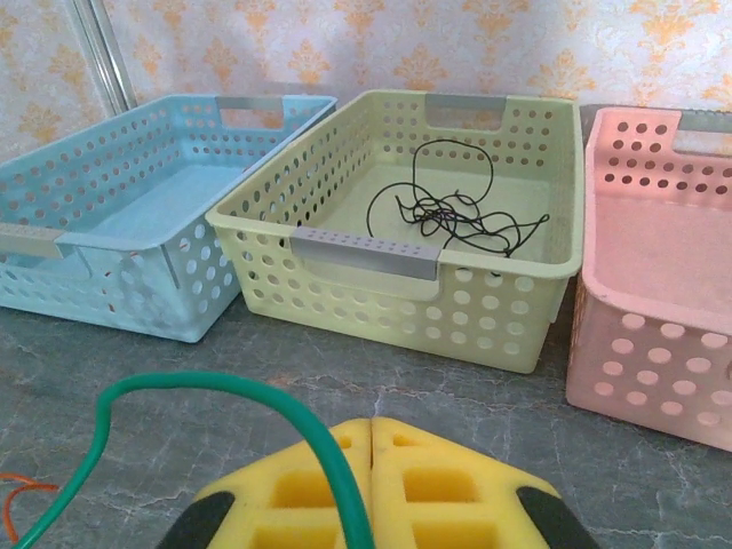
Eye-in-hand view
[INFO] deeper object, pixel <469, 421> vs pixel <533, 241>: pixel <533, 241>
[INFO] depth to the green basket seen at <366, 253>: 8.8 inches
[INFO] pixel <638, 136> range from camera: 15.3 inches
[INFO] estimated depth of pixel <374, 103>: 18.5 inches
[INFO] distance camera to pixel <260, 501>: 2.4 inches
